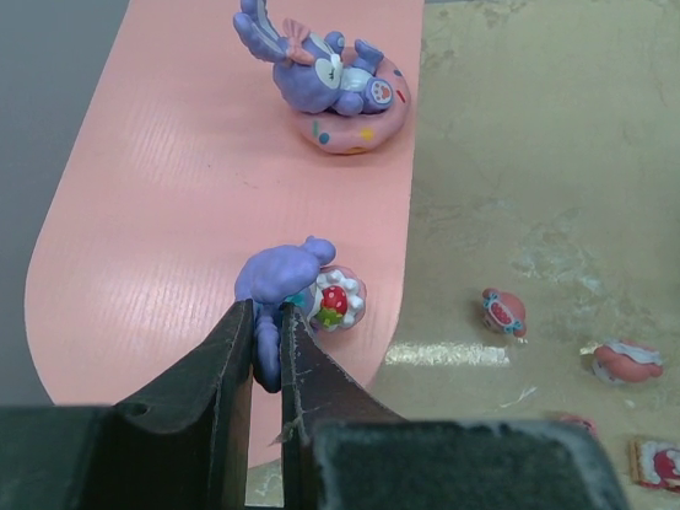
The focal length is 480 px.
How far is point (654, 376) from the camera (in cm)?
46.9
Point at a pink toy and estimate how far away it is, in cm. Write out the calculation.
Location: (624, 360)
Endpoints: (625, 339), (628, 382)
Size in the image = sqrt((628 - 625)^2 + (382 - 339)^2) = 43 px
True size ≈ 4.2 cm
Depth = focal length * true size / size in the image = 480 * 4.2 / 43 = 46.9 cm
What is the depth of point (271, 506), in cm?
50.1
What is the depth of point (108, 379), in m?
0.21
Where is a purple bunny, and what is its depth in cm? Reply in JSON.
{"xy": [313, 80], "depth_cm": 20.5}
